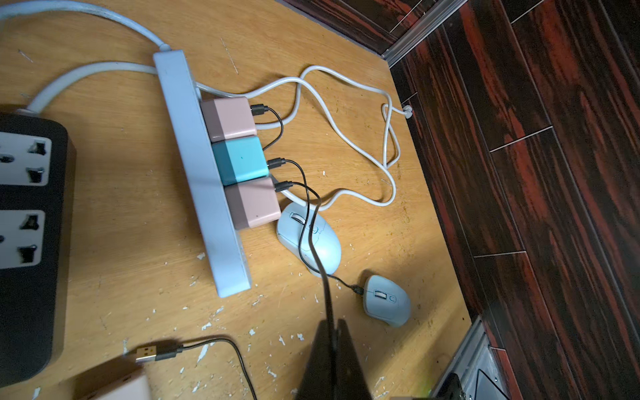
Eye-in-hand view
What's the teal charger's width? 4.4 cm
Give me a length estimate for the pale blue power strip at pixel (223, 245). 21.7 cm
Could you work out the distance between the pale blue power strip at pixel (223, 245) and the teal charger at pixel (238, 154)? 8.1 cm
